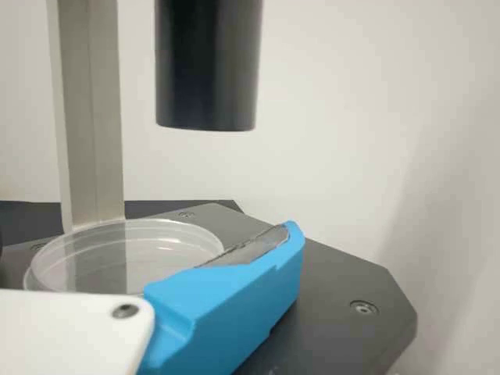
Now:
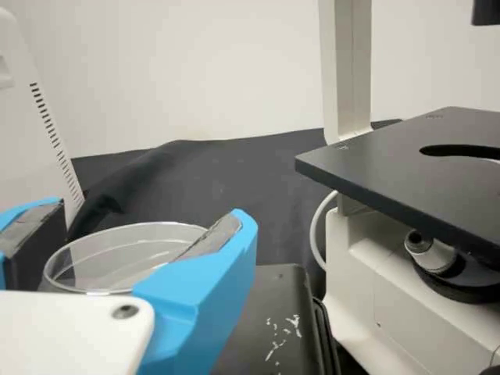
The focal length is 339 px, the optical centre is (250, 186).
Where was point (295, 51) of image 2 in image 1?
[133, 66]
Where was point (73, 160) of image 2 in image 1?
out of view
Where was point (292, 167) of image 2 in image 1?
hidden
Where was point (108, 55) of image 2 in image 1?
out of view
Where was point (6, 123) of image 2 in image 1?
out of view
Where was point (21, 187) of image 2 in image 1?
out of view
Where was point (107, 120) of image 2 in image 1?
out of view
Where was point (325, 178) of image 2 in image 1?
out of view
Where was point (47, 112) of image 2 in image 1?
out of view
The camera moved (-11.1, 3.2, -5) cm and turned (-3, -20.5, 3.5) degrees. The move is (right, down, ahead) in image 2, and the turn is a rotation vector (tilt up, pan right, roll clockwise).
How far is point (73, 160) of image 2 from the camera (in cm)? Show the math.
Same point in image 1: out of view, so can't triangulate
Depth by eye ≈ 103.0 cm
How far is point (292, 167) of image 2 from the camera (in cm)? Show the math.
Same point in image 1: hidden, so can't triangulate
Depth by eye ≈ 71.6 cm
